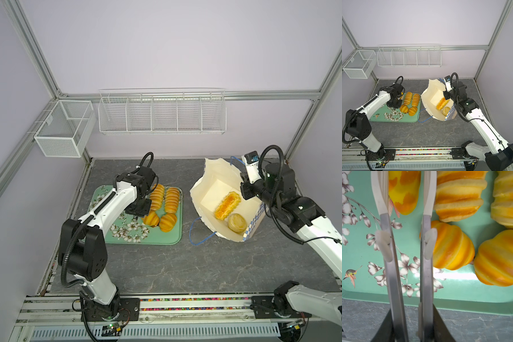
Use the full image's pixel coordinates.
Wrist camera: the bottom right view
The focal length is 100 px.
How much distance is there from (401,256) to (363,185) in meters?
0.143

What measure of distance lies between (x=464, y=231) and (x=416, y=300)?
0.169m

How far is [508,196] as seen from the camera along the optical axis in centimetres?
13.3

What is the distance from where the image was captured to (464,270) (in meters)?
0.198

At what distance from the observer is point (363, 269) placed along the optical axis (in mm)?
212

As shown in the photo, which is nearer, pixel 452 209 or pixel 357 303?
pixel 452 209

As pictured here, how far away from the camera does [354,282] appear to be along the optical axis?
0.745 feet

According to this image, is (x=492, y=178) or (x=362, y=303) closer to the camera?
(x=492, y=178)

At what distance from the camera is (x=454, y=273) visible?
202 millimetres

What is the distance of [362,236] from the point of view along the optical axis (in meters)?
0.188

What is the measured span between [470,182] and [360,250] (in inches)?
8.94

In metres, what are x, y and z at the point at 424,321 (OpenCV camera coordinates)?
(-0.003, 0.039, 0.063)

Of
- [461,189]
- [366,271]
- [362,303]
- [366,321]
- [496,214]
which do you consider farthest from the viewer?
[366,321]

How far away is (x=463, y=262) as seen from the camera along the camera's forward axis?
153mm

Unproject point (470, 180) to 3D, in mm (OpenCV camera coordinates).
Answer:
(48, -81, 120)

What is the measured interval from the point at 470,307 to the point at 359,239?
27.0cm

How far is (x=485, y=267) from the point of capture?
159 mm
